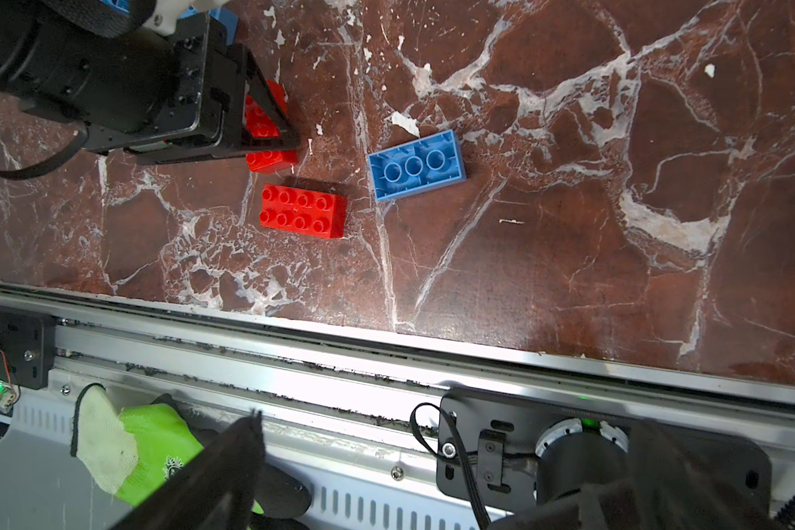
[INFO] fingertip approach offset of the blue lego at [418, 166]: 19.3 centimetres
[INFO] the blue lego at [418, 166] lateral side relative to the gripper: left
